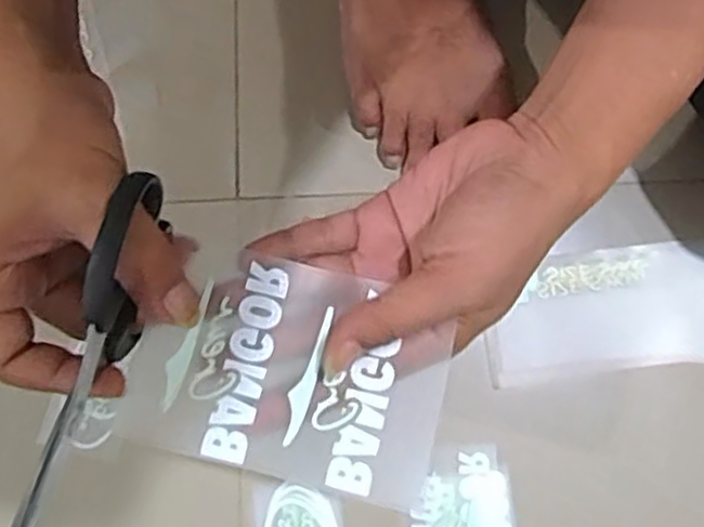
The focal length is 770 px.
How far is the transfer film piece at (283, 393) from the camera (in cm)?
33.9
